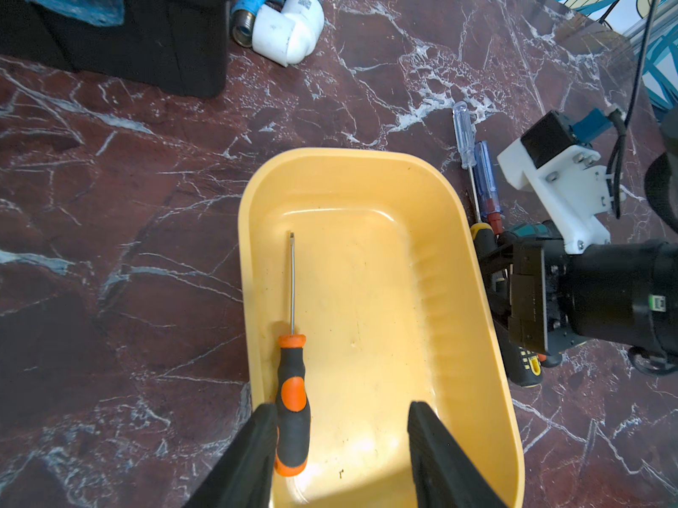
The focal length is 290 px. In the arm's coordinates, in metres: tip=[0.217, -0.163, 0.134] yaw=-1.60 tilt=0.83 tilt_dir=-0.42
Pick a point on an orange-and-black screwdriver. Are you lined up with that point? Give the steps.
Orange-and-black screwdriver: pixel (293, 396)
Where the gripper would land if lowered straight down: (280, 377)
Error right in the picture ≈ 0.007 m
Error up in the picture ≈ -0.011 m
Picture right, in the arm's axes = (cos(yaw), sin(yaw)) = (cos(-1.60), sin(-1.60)) = (-0.029, -1.000)
Picture up, in the arm's axes = (-sin(yaw), cos(yaw)) = (1.000, -0.029)
Move = error right × picture right + error up × picture up = 0.007 × (-0.029, -1.000) + (-0.011) × (1.000, -0.029) = (-0.011, -0.007) m
New position = tip + move = (0.217, -0.163) + (-0.011, -0.007) = (0.206, -0.170) m
Distance to move = √((-0.011)² + (-0.007)²) = 0.013 m
Lined up (within 0.02 m)? 0.013 < 0.02, so yes
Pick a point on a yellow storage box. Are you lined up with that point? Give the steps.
Yellow storage box: pixel (375, 308)
Where the gripper would land if lowered straight down: (280, 377)
Error right in the picture ≈ 0.079 m
Error up in the picture ≈ 0.046 m
Picture right, in the arm's axes = (cos(yaw), sin(yaw)) = (cos(-1.60), sin(-1.60)) = (-0.029, -1.000)
Picture up, in the arm's axes = (-sin(yaw), cos(yaw)) = (1.000, -0.029)
Move = error right × picture right + error up × picture up = 0.079 × (-0.029, -1.000) + 0.046 × (1.000, -0.029) = (0.044, -0.080) m
New position = tip + move = (0.217, -0.163) + (0.044, -0.080) = (0.261, -0.243) m
Distance to move = √(0.044² + (-0.080)²) = 0.091 m
Lined up (within 0.02 m)? 0.091 ≥ 0.02, so no
